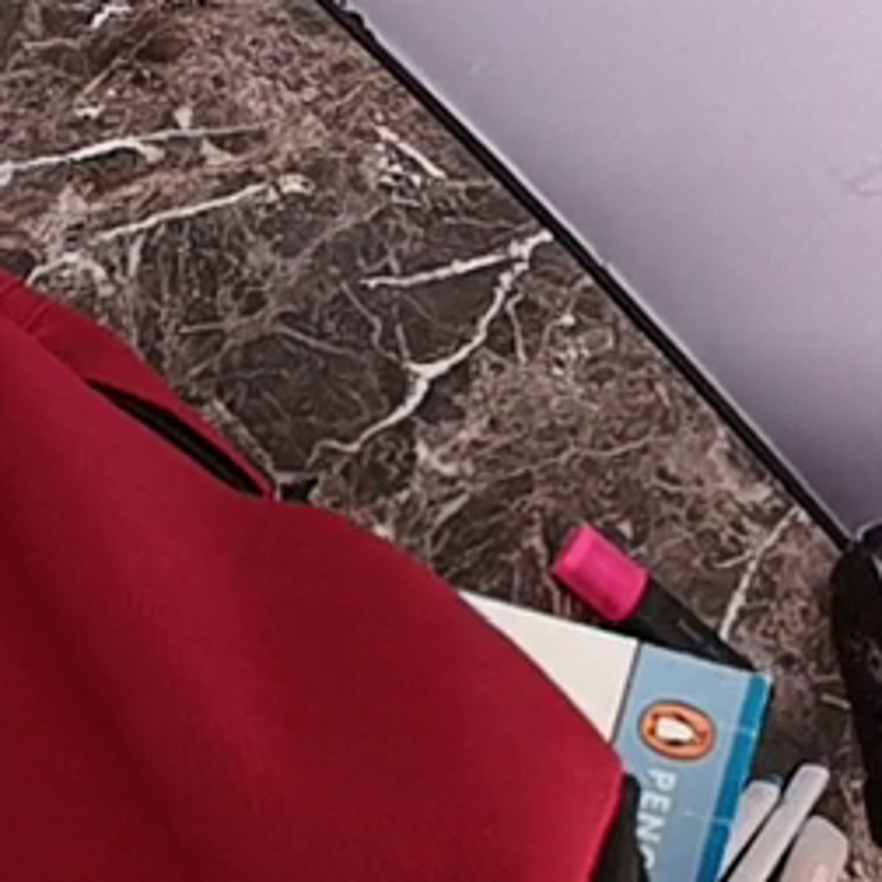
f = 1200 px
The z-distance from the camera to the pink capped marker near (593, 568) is 45.3 centimetres.
